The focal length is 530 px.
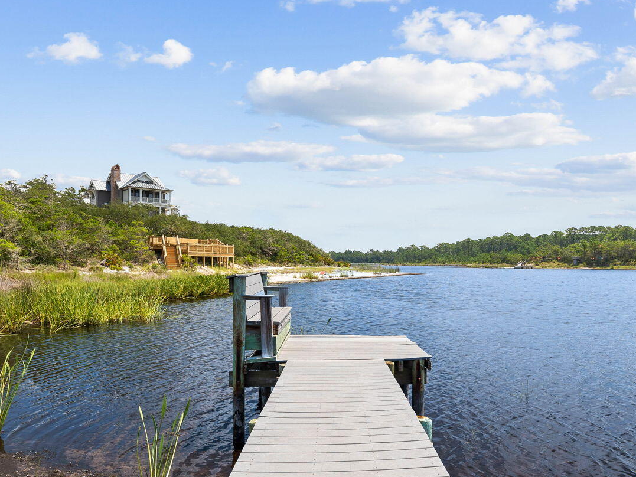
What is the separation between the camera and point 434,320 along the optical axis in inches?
843

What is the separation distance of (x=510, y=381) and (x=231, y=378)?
21.0ft

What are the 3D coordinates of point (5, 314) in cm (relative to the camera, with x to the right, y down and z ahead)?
(-881, 220, 1537)

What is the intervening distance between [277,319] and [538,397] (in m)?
5.37

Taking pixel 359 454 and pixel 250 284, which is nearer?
pixel 359 454

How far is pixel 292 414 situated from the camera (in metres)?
5.38

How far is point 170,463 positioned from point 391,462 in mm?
2220

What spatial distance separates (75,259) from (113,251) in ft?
11.8

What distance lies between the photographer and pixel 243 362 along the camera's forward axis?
7.46m

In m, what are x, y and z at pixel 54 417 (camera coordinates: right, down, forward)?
(-4.05, 2.78, 8.26)

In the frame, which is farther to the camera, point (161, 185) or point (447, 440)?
point (161, 185)

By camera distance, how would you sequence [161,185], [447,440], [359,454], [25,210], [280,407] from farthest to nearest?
1. [161,185]
2. [25,210]
3. [447,440]
4. [280,407]
5. [359,454]

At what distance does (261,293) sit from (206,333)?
8.22 m

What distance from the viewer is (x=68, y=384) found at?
10122 millimetres

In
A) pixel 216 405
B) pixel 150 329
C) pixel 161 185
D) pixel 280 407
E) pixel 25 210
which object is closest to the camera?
pixel 280 407

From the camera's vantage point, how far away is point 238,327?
23.2 feet

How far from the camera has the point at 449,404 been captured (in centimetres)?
927

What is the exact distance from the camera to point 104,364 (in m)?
11.7

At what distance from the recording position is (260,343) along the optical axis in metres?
7.58

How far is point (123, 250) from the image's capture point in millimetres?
39605

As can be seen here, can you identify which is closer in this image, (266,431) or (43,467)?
(266,431)

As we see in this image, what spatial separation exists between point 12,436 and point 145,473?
2533mm

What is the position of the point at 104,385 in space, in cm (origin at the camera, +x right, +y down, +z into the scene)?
(-400, 279, 1007)
